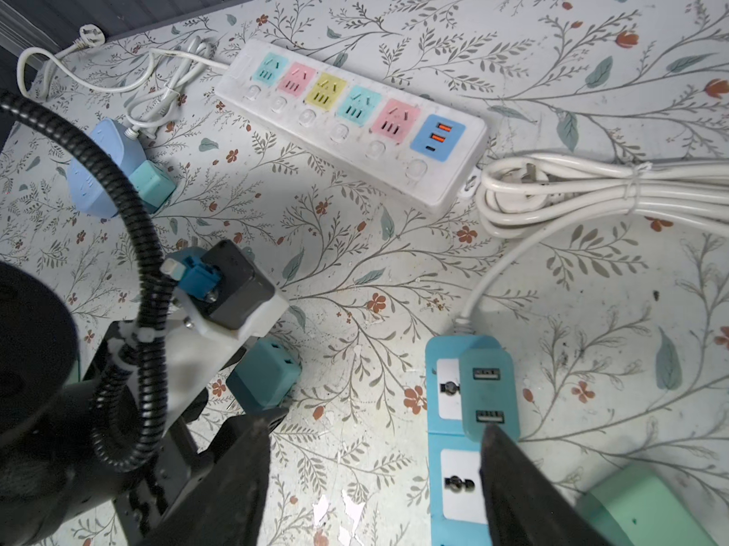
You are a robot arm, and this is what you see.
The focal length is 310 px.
Compute the depth of pixel <587, 394> in camera coordinates.
Around 19.4 centimetres.
Can the camera see the blue strip right now?
Yes.
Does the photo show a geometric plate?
No.
Distance of the white strip at <351, 118> from the lens?
Around 27.6 centimetres.
Report the depth value at pixel <240, 321>.
Around 16.7 centimetres.
